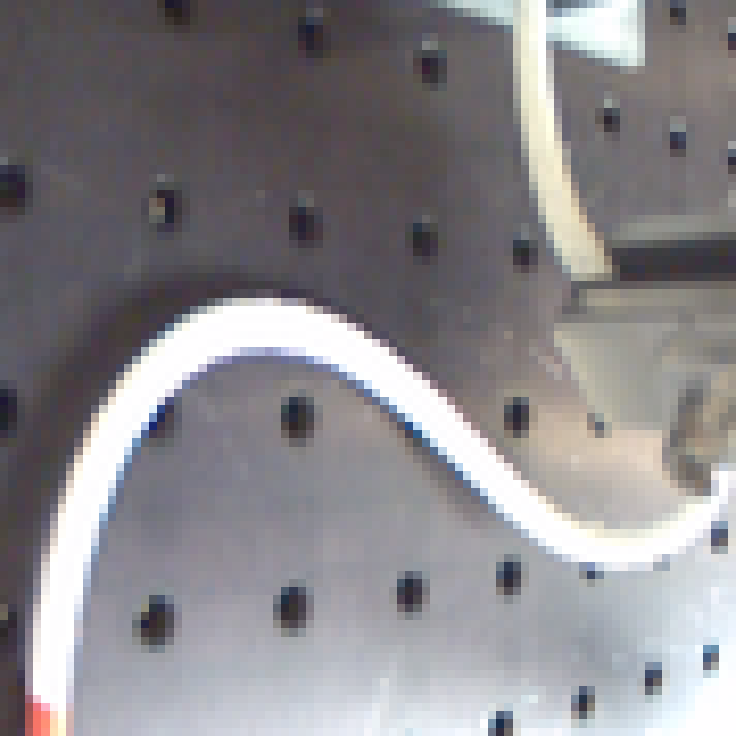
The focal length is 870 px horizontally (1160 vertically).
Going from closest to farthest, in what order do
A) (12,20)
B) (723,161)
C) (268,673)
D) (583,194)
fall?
(12,20), (268,673), (583,194), (723,161)

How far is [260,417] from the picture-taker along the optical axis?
143mm

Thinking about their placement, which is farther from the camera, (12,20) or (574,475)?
(574,475)

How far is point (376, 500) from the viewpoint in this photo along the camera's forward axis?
15.6 centimetres

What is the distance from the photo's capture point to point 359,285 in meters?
0.152

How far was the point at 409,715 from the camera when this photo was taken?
163 mm

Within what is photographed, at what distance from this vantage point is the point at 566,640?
0.184m

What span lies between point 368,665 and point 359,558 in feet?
0.052

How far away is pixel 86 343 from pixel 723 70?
16.6 centimetres

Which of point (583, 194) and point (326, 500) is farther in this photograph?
point (583, 194)

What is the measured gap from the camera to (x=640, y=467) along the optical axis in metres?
0.195

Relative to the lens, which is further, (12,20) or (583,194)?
(583,194)

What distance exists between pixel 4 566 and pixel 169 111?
0.058 meters

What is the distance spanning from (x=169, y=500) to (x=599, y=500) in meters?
0.098

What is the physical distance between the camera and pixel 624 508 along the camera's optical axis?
19.3cm

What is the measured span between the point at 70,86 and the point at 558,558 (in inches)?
4.75

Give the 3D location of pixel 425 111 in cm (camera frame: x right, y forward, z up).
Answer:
(1.1, 15.8, 3.6)

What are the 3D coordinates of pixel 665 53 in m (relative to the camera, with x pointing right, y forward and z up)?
(0.071, 0.194, 0.056)

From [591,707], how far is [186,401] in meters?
0.112

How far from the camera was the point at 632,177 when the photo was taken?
0.189m

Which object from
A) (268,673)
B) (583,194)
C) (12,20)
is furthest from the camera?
(583,194)

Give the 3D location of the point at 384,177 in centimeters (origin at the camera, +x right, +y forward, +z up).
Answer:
(0.3, 15.4, 2.5)

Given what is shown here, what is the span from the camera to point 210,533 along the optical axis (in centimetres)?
13.9
